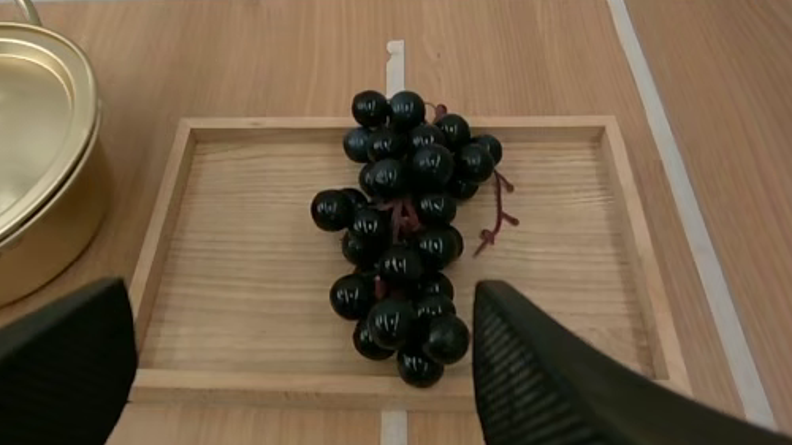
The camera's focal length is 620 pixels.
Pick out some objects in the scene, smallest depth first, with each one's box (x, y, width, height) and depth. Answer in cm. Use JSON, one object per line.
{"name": "black grape bunch", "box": [310, 90, 208, 298], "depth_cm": 30.4}
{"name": "wooden tray", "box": [131, 117, 556, 293], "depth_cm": 32.2}

